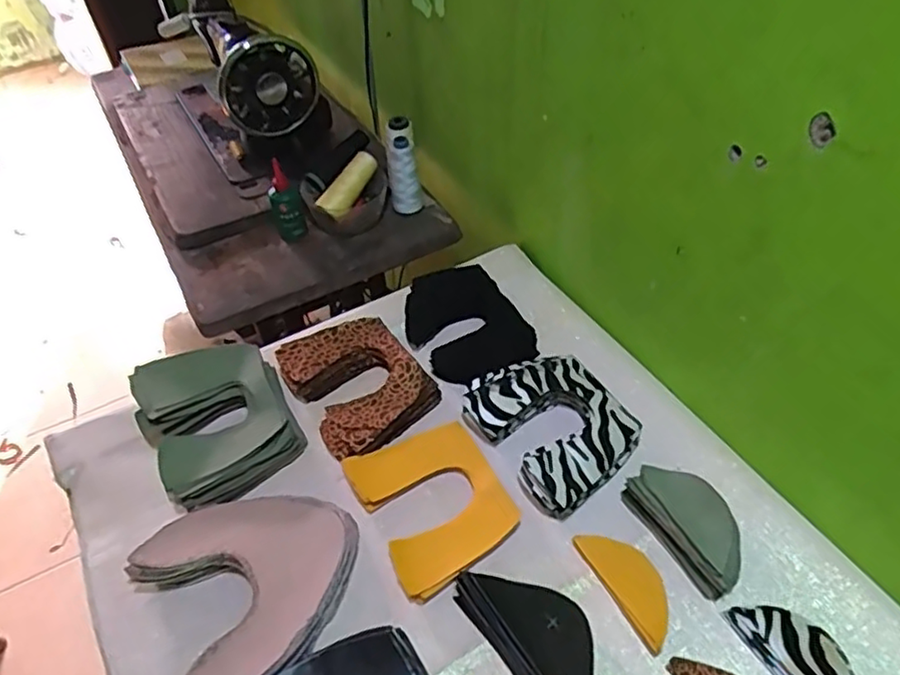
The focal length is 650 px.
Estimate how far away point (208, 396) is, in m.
0.650
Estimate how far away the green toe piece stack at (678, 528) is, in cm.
58.4
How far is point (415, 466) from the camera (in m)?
0.608
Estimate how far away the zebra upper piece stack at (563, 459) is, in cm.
66.0
